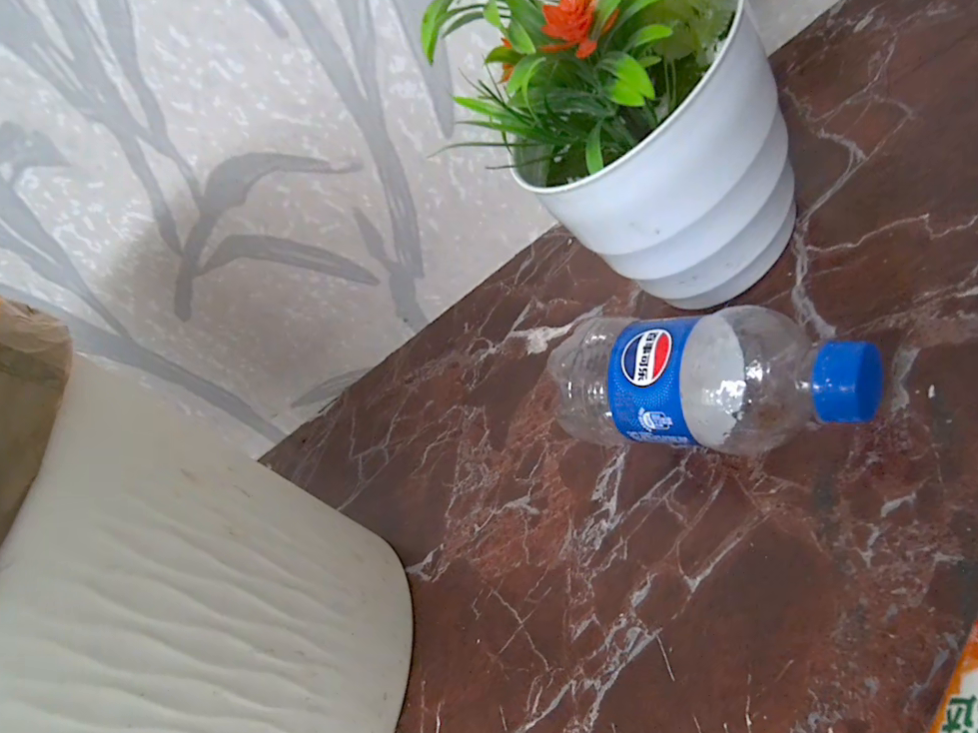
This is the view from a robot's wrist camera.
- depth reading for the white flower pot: 30.9 centimetres
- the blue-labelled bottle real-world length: 15.1 centimetres
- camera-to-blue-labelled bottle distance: 28.6 centimetres
